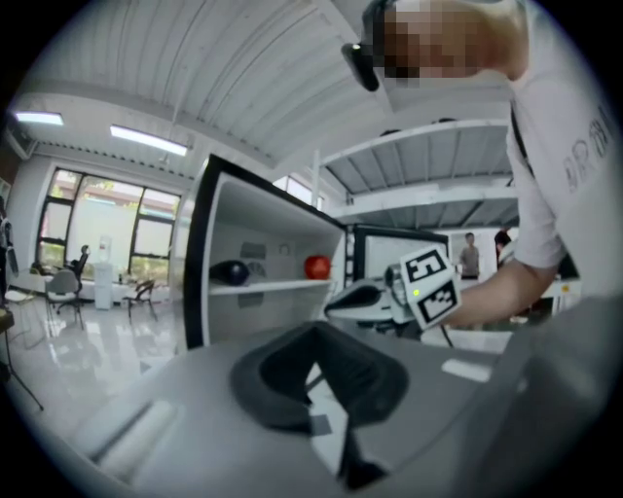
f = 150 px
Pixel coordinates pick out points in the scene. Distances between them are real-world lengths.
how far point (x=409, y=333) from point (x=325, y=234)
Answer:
37 cm
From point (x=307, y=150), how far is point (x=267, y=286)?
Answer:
230 cm
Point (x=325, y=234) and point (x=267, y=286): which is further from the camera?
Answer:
point (x=325, y=234)
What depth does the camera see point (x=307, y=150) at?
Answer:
196 cm
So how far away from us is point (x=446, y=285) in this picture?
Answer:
13 cm
